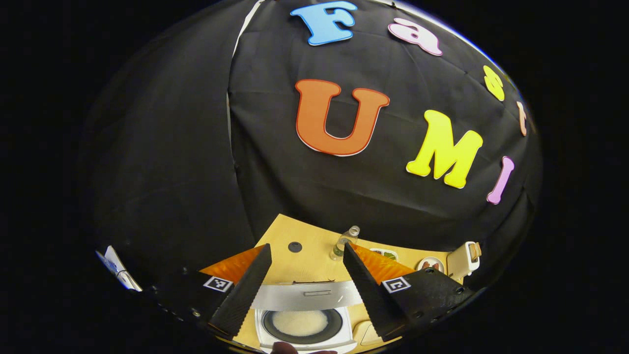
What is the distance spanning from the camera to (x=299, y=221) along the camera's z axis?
2.090ft

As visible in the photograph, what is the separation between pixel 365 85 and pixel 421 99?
0.206m

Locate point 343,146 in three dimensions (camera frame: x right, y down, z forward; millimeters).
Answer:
(107, -128, 538)

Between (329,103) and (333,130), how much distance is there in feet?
0.363

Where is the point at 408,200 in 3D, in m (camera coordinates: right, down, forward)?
(0.400, 0.109, 0.568)

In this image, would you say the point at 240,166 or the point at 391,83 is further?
the point at 240,166

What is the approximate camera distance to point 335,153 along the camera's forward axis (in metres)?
0.557

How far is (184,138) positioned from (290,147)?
409mm

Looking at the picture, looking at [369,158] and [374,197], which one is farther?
[374,197]

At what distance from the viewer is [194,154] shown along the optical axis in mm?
451

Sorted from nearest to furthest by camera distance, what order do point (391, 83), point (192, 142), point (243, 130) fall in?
point (391, 83) → point (192, 142) → point (243, 130)

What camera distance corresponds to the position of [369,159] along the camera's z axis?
21.20 inches

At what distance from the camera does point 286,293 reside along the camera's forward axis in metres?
0.276

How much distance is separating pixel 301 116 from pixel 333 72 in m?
0.216

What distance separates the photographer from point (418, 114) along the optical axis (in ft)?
1.337

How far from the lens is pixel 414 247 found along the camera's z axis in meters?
0.661

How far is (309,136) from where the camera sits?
1.778 ft
